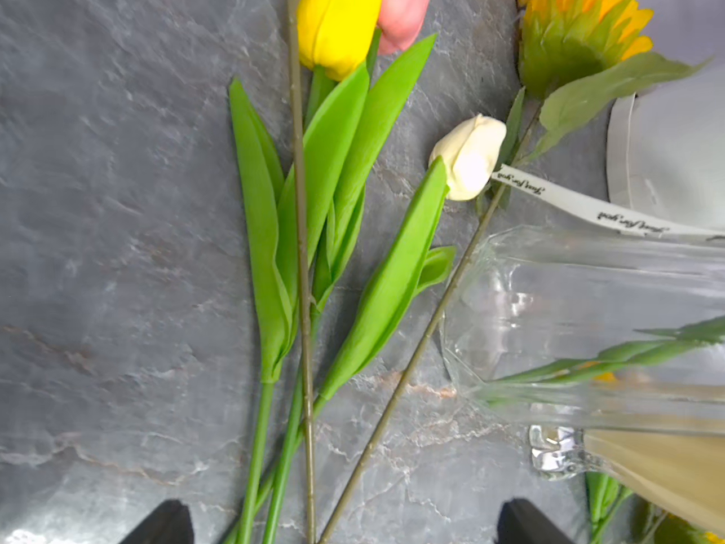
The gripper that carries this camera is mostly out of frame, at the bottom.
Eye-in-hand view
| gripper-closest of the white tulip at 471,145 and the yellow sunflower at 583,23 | the white tulip |
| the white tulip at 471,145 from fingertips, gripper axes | 70 mm to the right; 67 mm up; 151 mm forward |
